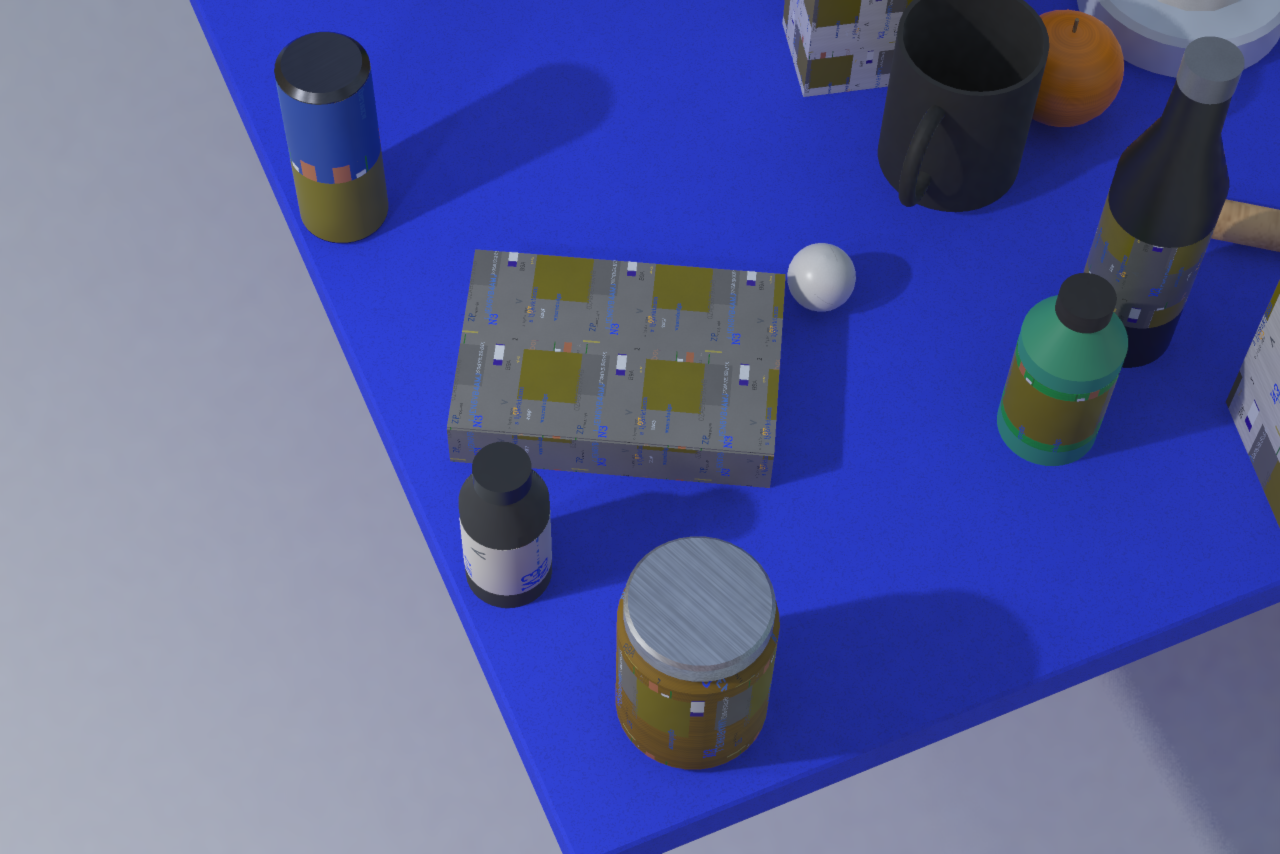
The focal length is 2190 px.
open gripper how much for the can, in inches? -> ~2.0 in
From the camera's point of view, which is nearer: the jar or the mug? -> The jar
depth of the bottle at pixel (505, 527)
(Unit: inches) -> ~43.8 in
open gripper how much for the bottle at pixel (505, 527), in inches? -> ~1.8 in
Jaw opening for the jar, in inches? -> ~3.0 in
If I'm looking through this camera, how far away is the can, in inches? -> ~48.1 in
